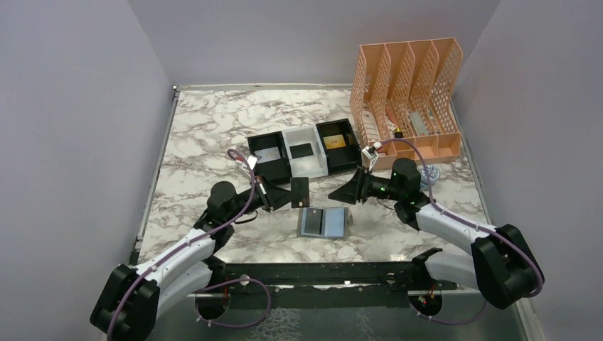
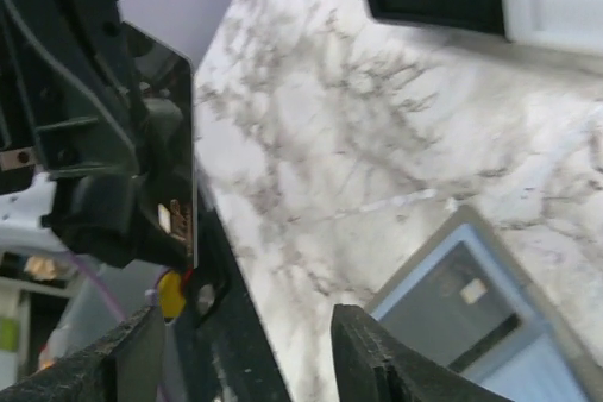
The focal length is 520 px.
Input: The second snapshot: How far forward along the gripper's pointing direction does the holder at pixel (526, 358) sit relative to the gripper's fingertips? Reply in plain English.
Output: Projected onto the approach axis, the distance from the fingertips to the holder at pixel (526, 358) comes to 2.2 cm.
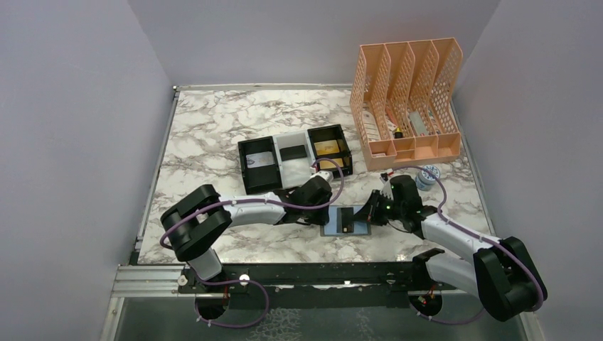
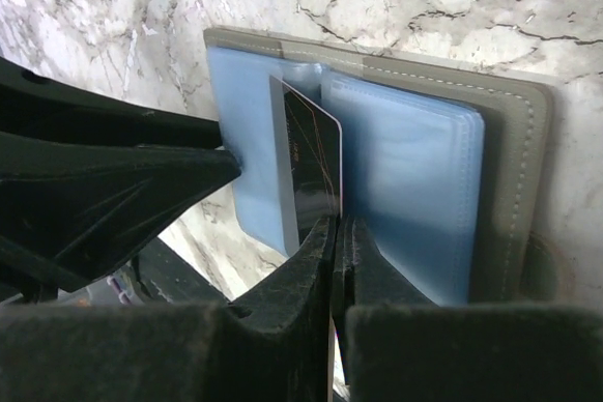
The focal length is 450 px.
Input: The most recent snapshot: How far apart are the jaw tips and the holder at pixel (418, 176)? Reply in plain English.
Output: The holder at pixel (418, 176) lies roughly 3.3 cm from the fingertips.
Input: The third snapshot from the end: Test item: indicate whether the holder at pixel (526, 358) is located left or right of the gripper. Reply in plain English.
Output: Horizontally, the holder at pixel (526, 358) is offset from the gripper to the right.
